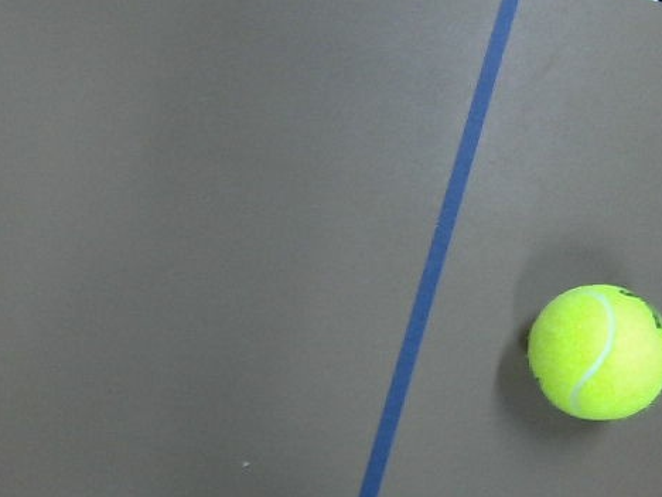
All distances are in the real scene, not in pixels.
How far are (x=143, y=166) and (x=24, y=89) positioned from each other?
8.4 centimetres

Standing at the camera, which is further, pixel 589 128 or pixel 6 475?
pixel 589 128

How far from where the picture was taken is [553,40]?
0.40 m

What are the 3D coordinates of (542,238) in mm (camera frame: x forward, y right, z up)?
(377, 122, 6)

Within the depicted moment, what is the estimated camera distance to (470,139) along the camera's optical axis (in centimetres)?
38.6

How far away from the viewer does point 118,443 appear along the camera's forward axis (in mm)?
357

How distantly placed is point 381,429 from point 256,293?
10.4 centimetres

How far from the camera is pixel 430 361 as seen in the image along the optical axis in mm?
366

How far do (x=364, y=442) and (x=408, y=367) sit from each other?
0.05 meters

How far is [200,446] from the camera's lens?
1.171 feet

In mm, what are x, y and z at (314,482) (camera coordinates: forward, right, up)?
(355, -9, -129)

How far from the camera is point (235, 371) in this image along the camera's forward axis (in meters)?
0.36

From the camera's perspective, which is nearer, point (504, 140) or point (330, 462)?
point (330, 462)

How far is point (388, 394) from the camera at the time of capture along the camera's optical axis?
363mm

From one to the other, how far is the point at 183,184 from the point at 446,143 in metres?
0.15

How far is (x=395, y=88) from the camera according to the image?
0.39 meters

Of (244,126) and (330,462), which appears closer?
(330,462)

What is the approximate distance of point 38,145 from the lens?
1.250 feet

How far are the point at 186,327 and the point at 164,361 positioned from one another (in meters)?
0.02

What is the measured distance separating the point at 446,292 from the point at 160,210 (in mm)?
170

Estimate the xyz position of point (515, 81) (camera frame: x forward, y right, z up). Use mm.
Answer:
(391, 109, 99)
